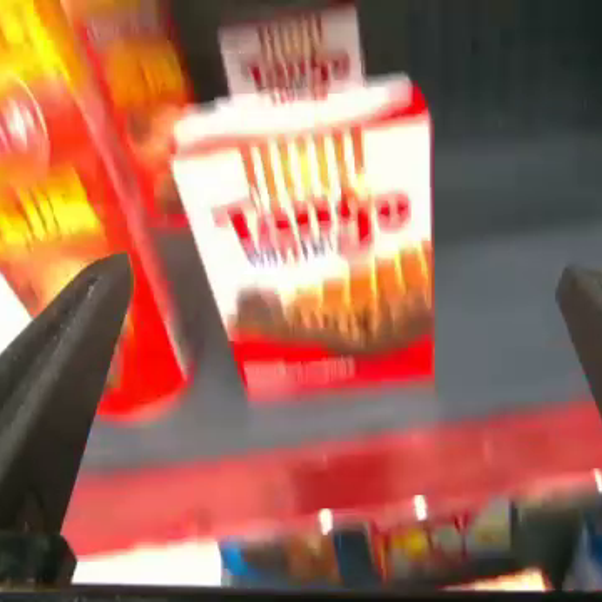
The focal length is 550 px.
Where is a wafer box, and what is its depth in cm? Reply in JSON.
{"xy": [303, 174], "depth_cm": 21.2}
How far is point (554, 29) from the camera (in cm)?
43.8
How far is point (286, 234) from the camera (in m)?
0.228
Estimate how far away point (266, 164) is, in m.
0.209
